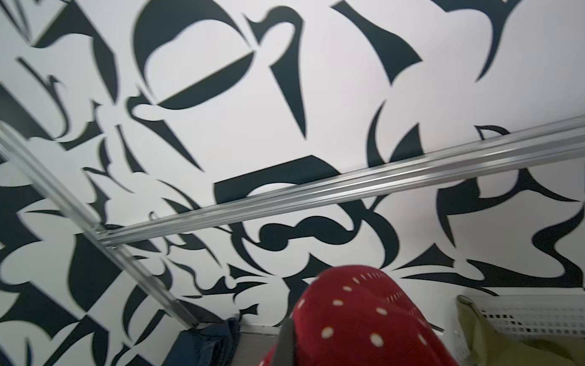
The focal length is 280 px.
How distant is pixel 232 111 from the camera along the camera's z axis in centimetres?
45.0

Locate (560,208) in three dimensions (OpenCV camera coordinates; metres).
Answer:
(0.372, 0.033, 0.369)

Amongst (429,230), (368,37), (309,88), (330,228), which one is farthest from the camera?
(330,228)

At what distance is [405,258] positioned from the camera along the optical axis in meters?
0.52

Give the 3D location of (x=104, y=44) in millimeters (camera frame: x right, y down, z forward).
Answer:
(-291, -203, 455)

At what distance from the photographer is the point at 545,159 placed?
31.2 centimetres

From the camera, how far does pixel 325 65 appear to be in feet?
1.17

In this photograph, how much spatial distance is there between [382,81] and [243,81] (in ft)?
0.64

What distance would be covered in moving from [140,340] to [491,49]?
1082 millimetres

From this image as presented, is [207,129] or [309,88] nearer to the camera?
[309,88]

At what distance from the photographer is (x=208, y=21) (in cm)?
37.6

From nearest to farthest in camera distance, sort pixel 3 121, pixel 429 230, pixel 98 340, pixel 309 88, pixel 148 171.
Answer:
pixel 309 88
pixel 429 230
pixel 148 171
pixel 3 121
pixel 98 340

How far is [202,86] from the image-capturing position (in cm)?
43.9

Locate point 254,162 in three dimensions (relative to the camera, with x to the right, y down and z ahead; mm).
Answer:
(-66, -35, 501)

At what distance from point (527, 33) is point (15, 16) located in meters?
0.73

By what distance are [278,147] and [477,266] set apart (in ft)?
1.29

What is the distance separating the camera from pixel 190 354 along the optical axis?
840 mm

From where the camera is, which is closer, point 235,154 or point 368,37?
point 368,37

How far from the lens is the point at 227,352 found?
0.81 metres

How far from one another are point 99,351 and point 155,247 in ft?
0.97

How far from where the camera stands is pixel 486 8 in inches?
10.59

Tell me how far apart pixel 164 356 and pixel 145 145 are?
0.72 metres

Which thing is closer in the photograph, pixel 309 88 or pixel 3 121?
pixel 309 88
